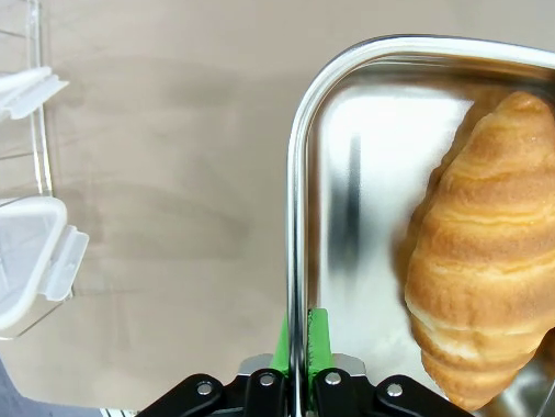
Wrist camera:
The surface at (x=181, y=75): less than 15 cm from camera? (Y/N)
N
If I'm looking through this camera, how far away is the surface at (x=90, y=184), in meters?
That's 0.341 m.
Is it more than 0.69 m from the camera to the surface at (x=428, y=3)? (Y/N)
N
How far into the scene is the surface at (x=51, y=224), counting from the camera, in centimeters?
Its depth is about 29.4 cm.
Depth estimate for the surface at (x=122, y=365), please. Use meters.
Roughly 0.384 m.
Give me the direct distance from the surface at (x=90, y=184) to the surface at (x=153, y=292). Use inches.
4.6 in or so.
